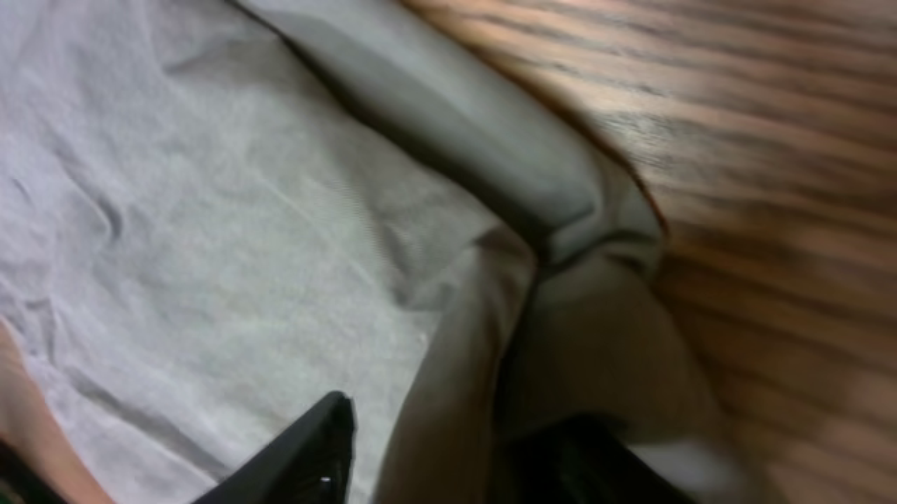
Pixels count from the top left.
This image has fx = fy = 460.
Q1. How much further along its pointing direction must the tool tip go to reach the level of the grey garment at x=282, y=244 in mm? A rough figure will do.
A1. 51

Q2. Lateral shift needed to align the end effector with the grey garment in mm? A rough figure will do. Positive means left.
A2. 48

